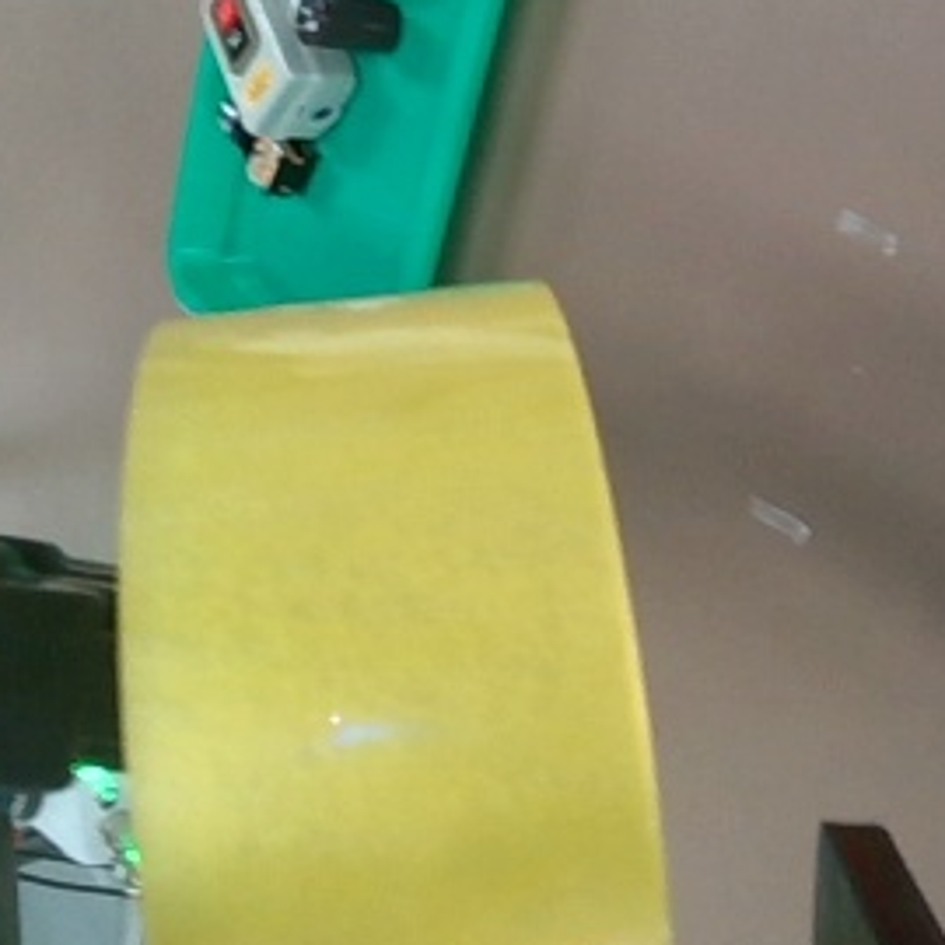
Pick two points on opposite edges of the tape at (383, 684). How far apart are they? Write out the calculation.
True size ≈ 4.9 cm
Edge pixels: (132, 773), (647, 714)
Size in the image = √((647 - 132)² + (773 - 714)²) = 518 px
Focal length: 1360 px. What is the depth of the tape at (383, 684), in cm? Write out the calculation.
Distance from the camera = focal length · true size / size in the image = 1360 · 4.9 / 518 = 12.9 cm
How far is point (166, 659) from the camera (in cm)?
13.0
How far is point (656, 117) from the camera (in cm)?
61.0
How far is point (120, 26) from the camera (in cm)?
102.2
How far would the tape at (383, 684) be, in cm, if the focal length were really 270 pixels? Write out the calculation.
Distance from the camera = focal length · true size / size in the image = 270 · 4.9 / 518 = 2.6 cm
